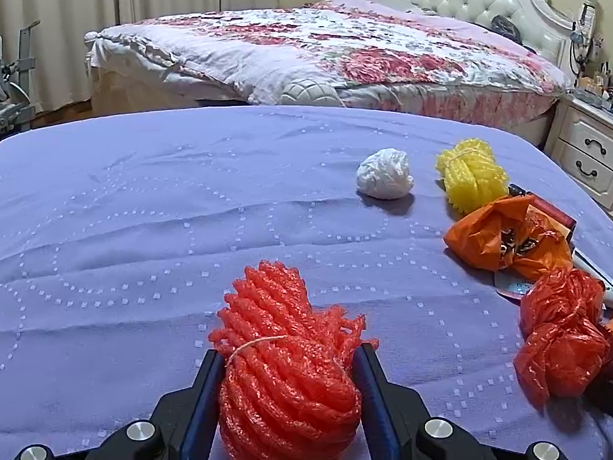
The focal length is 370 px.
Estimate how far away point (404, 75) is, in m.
0.69
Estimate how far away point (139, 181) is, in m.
0.29
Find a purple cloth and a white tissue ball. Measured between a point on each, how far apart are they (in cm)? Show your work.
Purple cloth: at (51, 295), depth ≈ 19.4 cm
White tissue ball: at (385, 177), depth ≈ 26.5 cm
Gap in the image plane ≈ 23.2 cm
Depth gap = 26.5 − 19.4 = 7.1 cm
Straight-line distance = √(gap in the image plane² + depth gap²) = √(23.2² + 7.1²) = 24.3 cm
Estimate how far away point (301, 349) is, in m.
0.10
